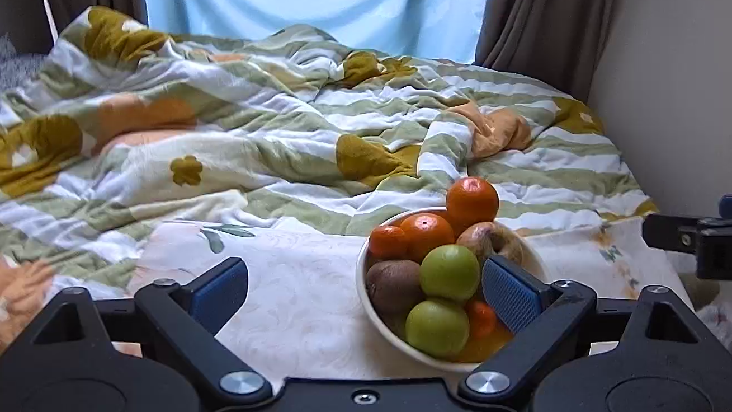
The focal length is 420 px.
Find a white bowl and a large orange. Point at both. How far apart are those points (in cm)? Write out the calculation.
White bowl: pixel (360, 280), depth ≈ 36.5 cm
Large orange: pixel (428, 232), depth ≈ 39.9 cm
Offset across the image ≈ 7.6 cm
Depth offset = 39.9 - 36.5 = 3.4 cm
Total distance = sqrt(offset across the image^2 + depth offset^2) = sqrt(7.6^2 + 3.4^2) = 8.3 cm
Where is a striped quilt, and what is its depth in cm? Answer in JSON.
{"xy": [136, 126], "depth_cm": 82.0}
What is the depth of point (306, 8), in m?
1.456
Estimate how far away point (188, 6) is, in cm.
142.3
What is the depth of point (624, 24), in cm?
113.1
